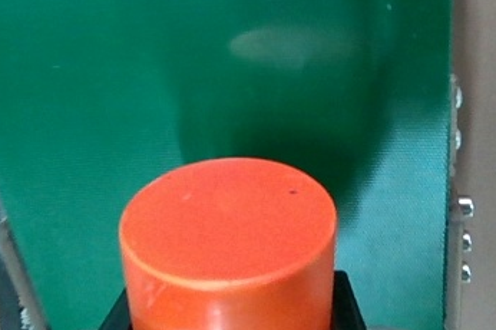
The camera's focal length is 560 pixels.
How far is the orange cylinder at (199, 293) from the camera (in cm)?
11.3
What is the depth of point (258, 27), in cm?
15.4
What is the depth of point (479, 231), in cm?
25.6
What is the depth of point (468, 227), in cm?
25.6
